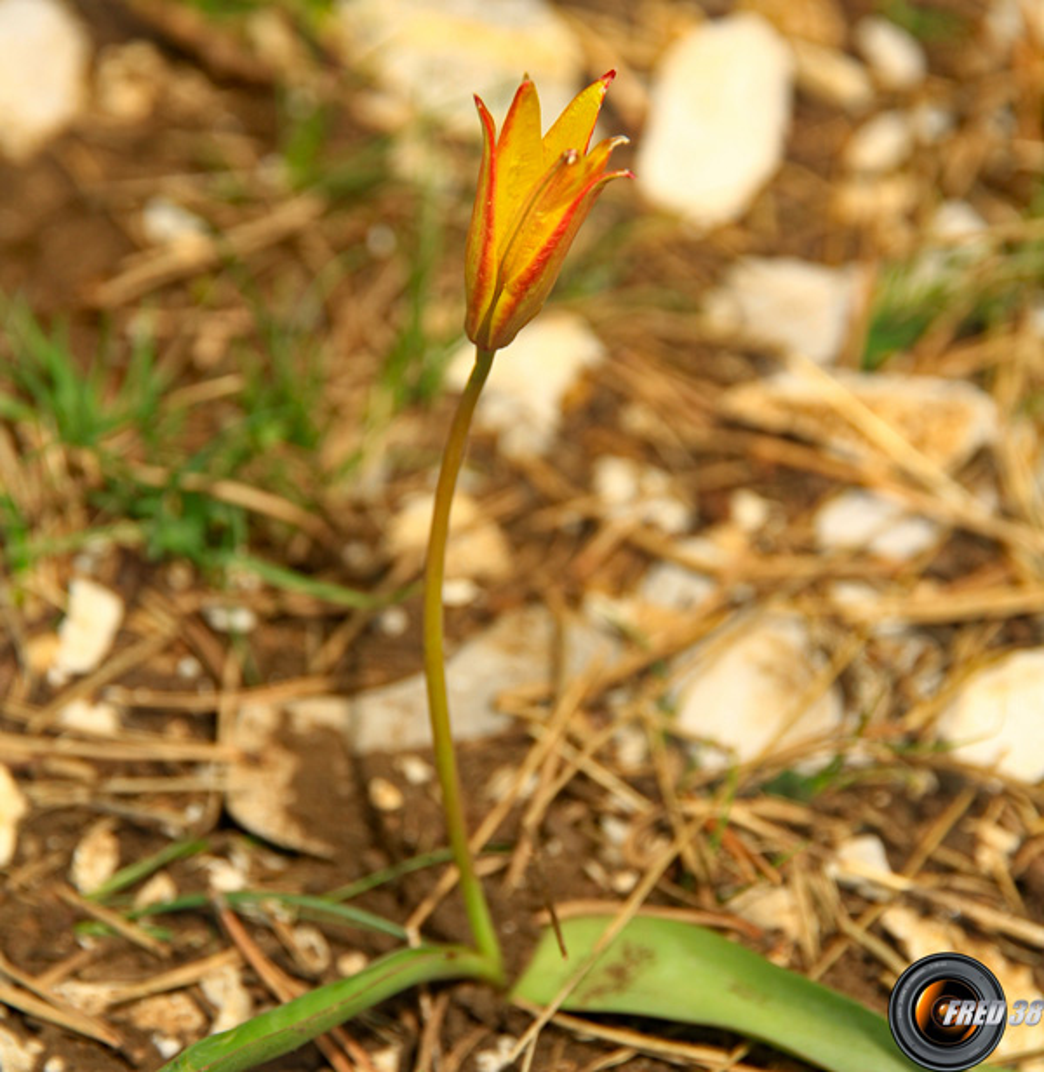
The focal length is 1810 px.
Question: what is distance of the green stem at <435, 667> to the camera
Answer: The range from the camera to the green stem at <435, 667> is 9.3 inches.

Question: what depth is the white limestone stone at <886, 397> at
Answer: Judging by eye, the white limestone stone at <886, 397> is 14.0 inches from the camera.

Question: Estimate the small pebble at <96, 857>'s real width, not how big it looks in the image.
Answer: Measured across, the small pebble at <96, 857> comes to 0.3 inches.

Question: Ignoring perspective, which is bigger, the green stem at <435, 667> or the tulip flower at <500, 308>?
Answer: For the green stem at <435, 667> versus the tulip flower at <500, 308>, the larger object is the tulip flower.

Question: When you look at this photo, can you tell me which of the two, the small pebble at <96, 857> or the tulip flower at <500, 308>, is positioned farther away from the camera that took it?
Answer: In this photo, of the small pebble at <96, 857> and the tulip flower at <500, 308>, the more distant one is the small pebble.

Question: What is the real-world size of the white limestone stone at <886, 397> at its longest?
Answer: Measured end to end, the white limestone stone at <886, 397> is approximately 2.1 inches.

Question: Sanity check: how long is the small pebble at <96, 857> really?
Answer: Measured end to end, the small pebble at <96, 857> is approximately 0.4 inches.

